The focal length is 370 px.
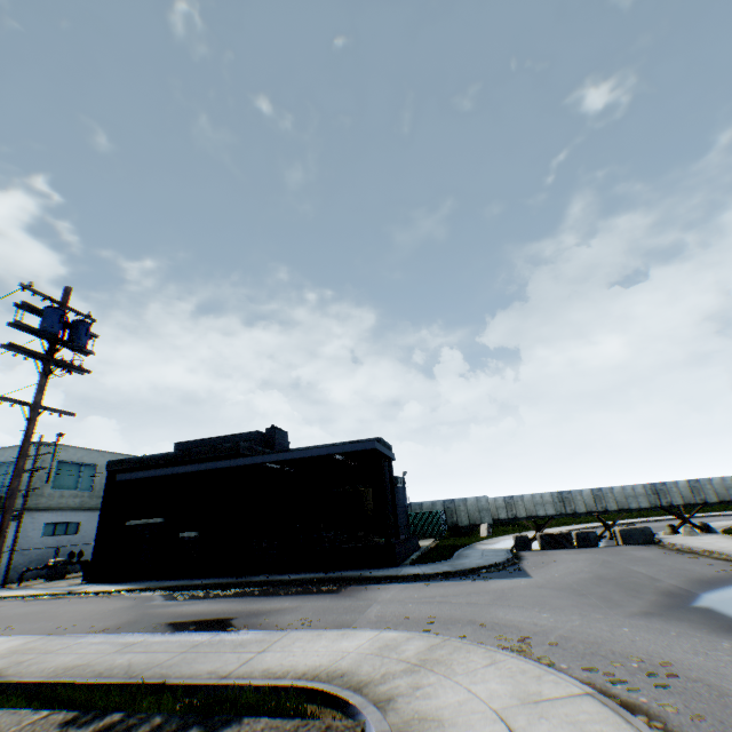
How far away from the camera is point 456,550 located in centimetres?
2330

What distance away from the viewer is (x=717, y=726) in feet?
13.9

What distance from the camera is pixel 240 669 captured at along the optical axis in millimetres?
6637

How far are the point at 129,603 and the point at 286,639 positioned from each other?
38.4 ft

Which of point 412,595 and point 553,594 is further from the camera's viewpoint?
point 412,595

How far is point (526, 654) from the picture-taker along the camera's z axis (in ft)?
22.1

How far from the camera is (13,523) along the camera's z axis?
1082 inches

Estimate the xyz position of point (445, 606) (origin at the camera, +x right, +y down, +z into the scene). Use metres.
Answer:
(2.29, 6.93, 10.54)

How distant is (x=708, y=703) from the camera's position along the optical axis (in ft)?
15.5

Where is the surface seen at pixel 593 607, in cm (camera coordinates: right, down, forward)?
(571, 609, 921)

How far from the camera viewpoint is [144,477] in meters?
21.5

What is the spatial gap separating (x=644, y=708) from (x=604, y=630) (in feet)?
10.9

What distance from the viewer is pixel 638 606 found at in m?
8.98

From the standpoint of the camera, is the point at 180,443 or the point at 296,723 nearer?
the point at 296,723

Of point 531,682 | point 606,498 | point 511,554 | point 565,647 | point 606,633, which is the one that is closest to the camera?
point 531,682

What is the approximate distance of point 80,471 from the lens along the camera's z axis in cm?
2903

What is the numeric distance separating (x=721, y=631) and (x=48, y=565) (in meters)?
36.2

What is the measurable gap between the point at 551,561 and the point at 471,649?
12.8 metres

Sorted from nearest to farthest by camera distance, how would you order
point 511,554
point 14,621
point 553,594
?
point 553,594
point 14,621
point 511,554

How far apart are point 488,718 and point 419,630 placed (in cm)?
462

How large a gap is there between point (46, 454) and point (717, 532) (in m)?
43.8

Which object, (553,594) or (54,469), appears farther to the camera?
(54,469)

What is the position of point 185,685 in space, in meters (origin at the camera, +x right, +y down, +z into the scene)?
(-3.08, 5.47, 6.26)
